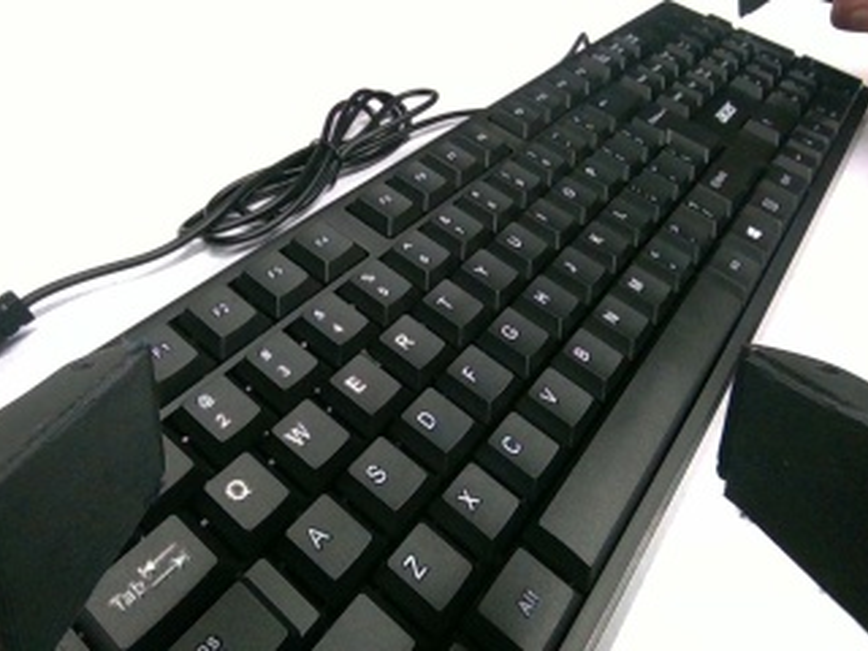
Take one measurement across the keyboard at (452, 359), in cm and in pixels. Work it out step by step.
Actual span ≈ 13.1 cm
Edge pixels: (244, 255), (680, 474)
Apparent span = √((680 − 244)² + (474 − 255)²) = 488 px
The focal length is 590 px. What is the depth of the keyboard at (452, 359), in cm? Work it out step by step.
Depth = focal length × actual span / apparent span = 590 × 13.1 / 488 = 15.8 cm
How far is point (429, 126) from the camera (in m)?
0.262
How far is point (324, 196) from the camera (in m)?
0.224
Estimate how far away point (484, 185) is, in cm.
20.3
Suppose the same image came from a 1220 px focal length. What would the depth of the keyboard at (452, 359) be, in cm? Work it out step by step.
Depth = focal length × actual span / apparent span = 1220 × 13.1 / 488 = 32.8 cm
